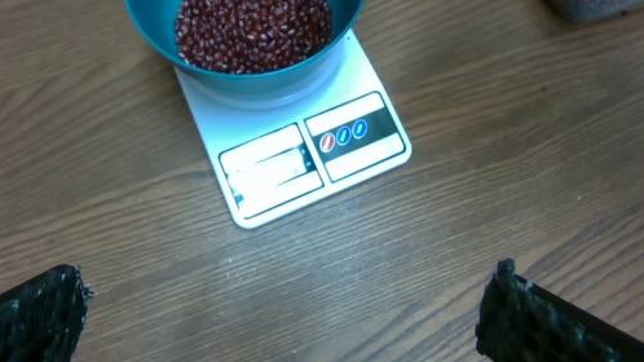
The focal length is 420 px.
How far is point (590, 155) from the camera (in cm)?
35.3
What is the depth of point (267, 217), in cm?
31.7
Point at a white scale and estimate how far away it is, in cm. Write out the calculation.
Position in the image: (301, 141)
Opposite edges: (207, 152), (380, 83)
Size in the image = sqrt((380 - 207)**2 + (152 - 83)**2) = 186 px
Real size ~ 15.1 cm
Depth = focal length * real size / size in the image = 420 * 15.1 / 186 = 34.1 cm
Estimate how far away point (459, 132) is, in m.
0.358
